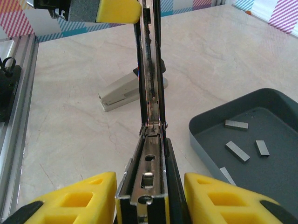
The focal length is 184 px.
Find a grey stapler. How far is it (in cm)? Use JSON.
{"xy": [121, 93], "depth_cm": 36.1}
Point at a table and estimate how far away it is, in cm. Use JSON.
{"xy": [70, 139], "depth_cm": 32.5}
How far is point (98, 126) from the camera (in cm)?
34.2
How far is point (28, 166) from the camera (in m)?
0.29
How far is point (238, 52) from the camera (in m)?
0.48
